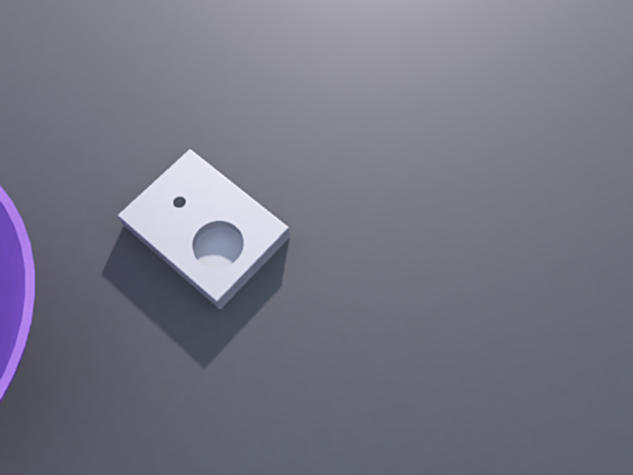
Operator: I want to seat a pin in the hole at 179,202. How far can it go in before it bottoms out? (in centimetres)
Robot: 0.7 cm.
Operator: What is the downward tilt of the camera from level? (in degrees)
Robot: 66 degrees.
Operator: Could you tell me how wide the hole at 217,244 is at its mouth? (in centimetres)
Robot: 3.0 cm.
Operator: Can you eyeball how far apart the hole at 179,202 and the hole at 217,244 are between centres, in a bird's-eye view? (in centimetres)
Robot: 3.6 cm.
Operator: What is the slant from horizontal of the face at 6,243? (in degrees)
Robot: 59 degrees.
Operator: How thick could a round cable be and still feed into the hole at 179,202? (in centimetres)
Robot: 0.8 cm.
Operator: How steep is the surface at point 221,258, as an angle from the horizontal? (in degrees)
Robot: 0 degrees.
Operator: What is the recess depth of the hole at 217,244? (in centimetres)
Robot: 0.8 cm.
